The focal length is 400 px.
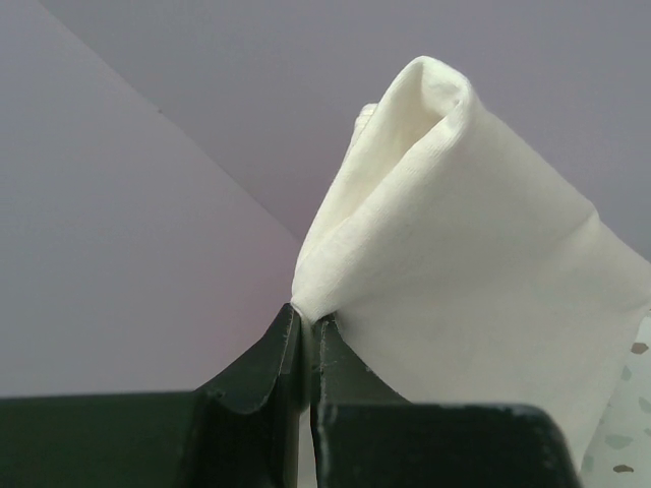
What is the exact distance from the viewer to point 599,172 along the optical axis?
313mm

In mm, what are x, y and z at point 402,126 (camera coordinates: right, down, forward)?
(22, -38, 124)

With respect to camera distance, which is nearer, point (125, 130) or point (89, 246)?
point (89, 246)

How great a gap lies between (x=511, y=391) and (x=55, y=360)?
13.51 inches

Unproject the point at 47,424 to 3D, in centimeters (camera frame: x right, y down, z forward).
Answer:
(-2.3, 1.4, 3.2)

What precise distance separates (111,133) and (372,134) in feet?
1.132

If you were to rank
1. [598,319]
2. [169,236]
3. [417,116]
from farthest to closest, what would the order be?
[169,236], [598,319], [417,116]

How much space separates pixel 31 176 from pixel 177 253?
0.469 feet

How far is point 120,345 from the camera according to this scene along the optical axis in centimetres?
36.4

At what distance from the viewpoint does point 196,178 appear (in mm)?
443

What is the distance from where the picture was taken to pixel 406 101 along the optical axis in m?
0.121

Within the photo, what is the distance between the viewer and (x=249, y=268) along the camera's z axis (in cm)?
49.1

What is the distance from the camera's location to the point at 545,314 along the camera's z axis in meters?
0.171

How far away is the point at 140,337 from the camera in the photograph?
14.93 inches

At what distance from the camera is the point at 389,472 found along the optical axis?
30mm

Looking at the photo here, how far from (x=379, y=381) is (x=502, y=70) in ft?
0.863

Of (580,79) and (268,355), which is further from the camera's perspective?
(580,79)

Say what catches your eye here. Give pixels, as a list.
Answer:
- white t-shirt (458, 254)
